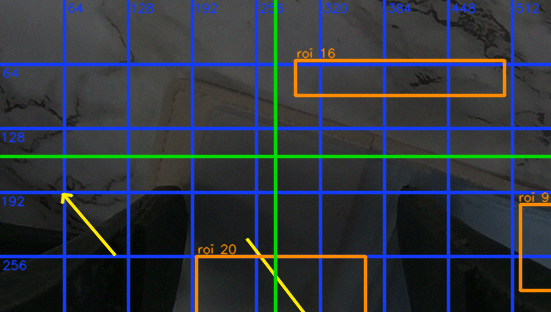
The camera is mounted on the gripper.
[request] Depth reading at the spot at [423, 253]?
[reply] 11.5 centimeters.
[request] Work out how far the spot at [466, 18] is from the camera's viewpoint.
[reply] 13.4 centimeters.
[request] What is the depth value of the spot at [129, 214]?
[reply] 12.2 centimeters.
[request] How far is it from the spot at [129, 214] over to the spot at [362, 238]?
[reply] 6.7 centimeters.
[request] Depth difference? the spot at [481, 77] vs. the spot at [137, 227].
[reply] 2.5 centimeters.
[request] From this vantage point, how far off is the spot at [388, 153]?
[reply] 14.8 centimeters.
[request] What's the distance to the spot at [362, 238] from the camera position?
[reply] 15.6 centimeters.
